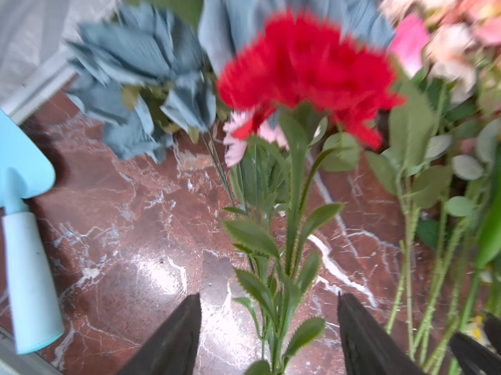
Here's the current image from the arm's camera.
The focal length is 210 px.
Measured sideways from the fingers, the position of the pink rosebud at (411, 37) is 128 millimeters to the right.
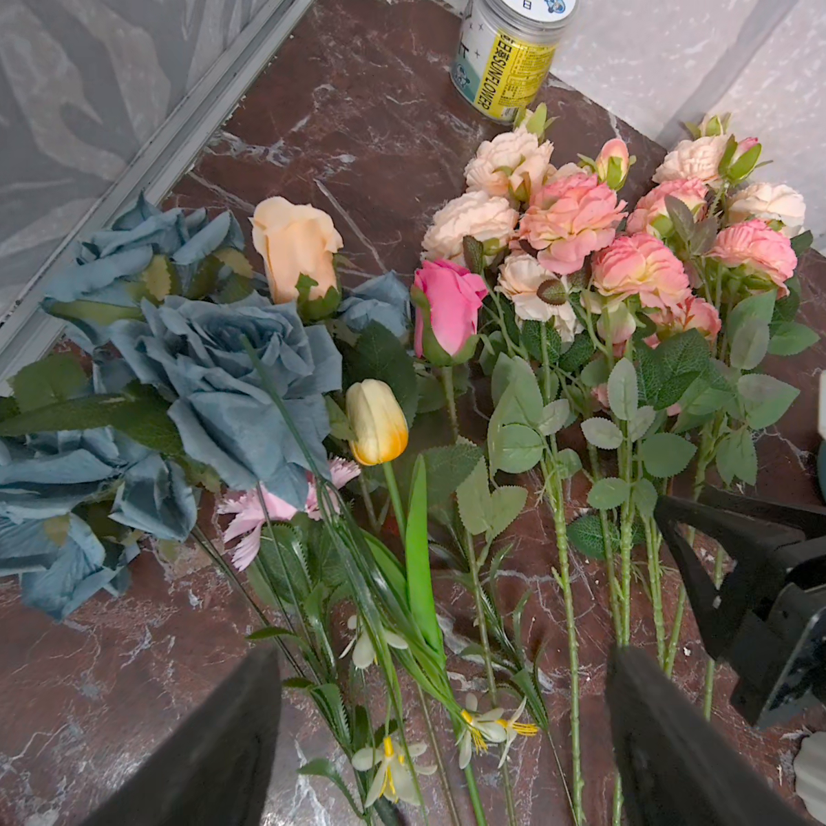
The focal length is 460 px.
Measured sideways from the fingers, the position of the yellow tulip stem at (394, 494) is 28 millimeters to the left.
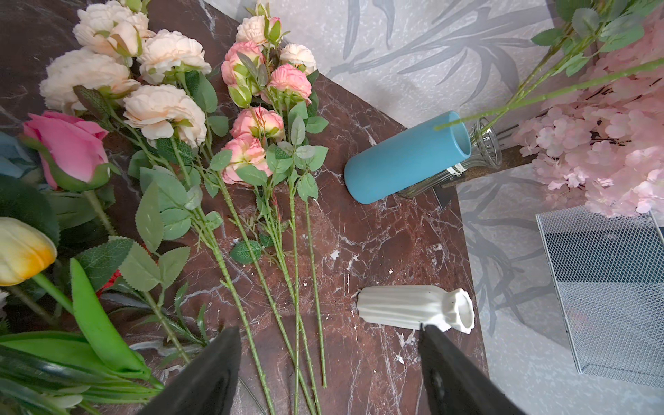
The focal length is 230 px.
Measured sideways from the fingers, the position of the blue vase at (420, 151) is 138 millimeters to the right.
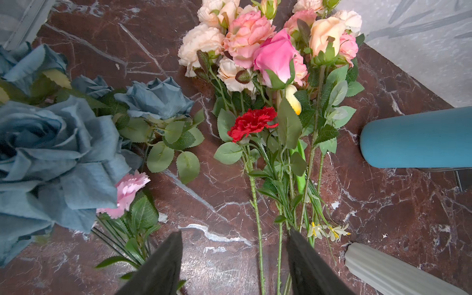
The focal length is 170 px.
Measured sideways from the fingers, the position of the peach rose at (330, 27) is 132 millimeters to the right.
